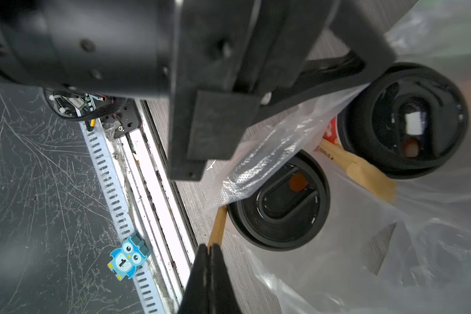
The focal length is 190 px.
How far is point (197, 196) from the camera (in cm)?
34.8
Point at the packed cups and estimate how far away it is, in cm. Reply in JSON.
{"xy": [279, 204], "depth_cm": 15.8}
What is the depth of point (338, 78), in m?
0.09
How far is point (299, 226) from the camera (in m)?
0.16
